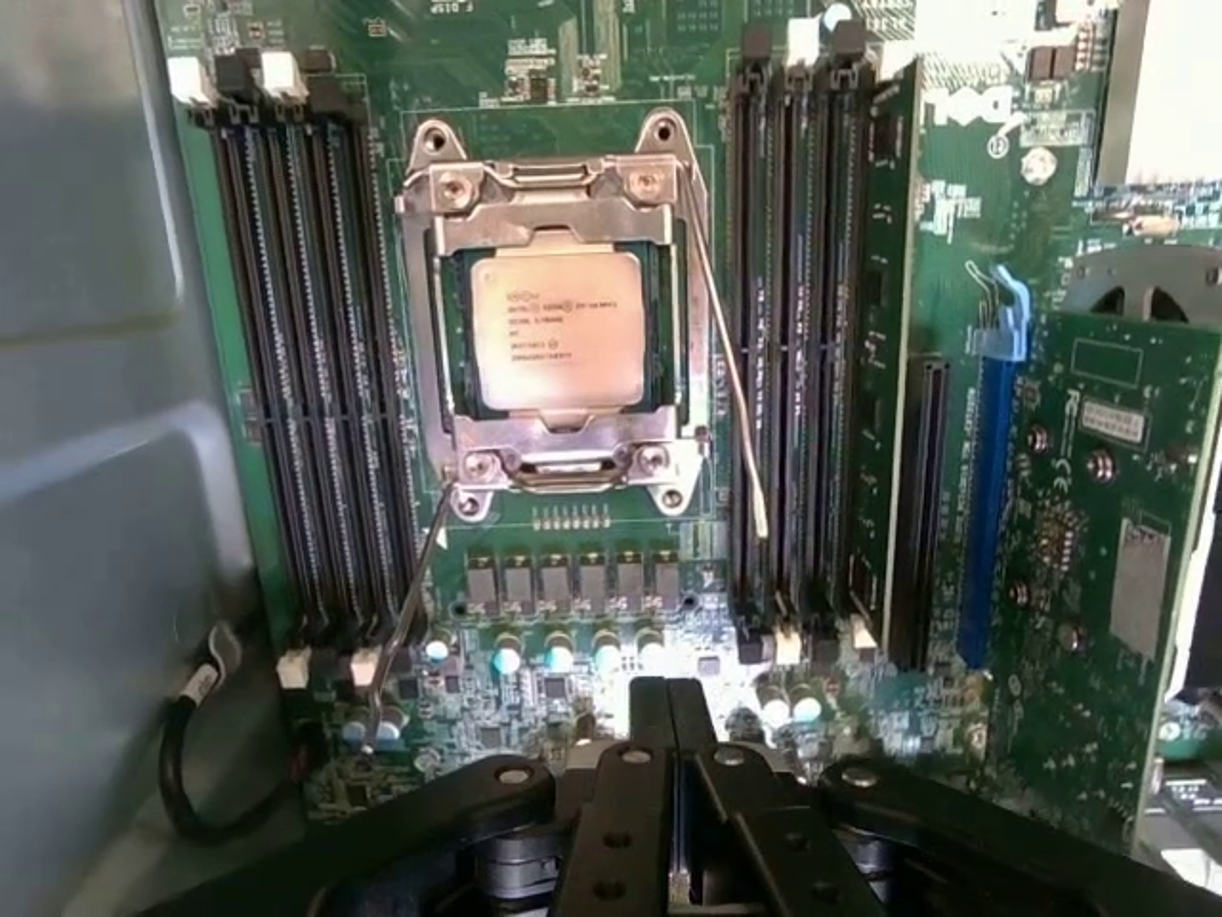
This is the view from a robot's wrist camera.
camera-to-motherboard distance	18 centimeters
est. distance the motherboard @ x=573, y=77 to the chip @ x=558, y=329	6 centimeters
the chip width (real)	4 centimeters
